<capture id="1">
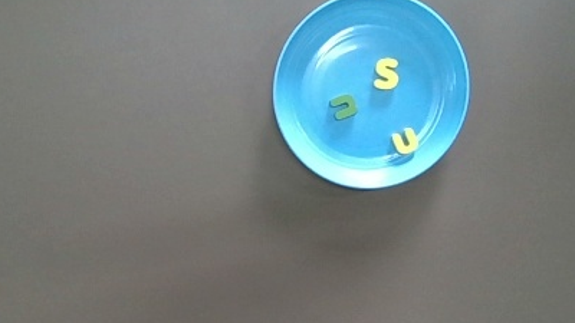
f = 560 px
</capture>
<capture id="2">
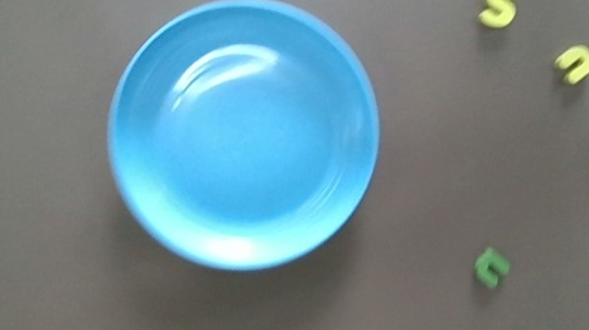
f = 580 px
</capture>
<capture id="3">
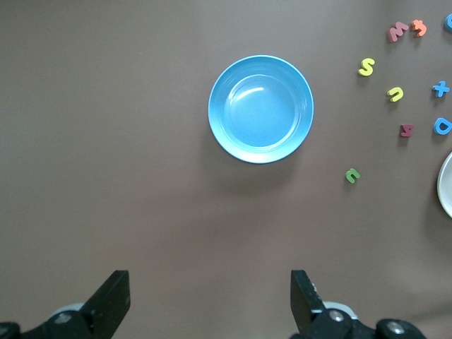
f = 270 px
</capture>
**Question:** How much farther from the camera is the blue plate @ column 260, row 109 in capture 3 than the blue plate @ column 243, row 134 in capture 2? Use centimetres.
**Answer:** 8.5

